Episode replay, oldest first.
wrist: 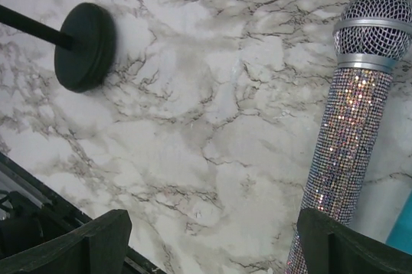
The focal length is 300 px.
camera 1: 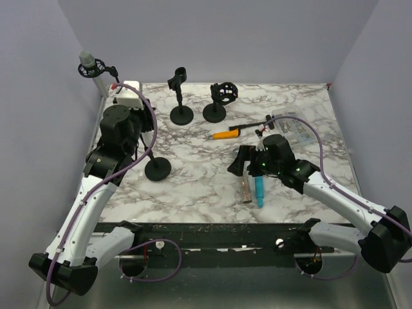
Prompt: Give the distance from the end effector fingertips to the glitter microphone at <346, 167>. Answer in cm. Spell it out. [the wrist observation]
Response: eleven centimetres

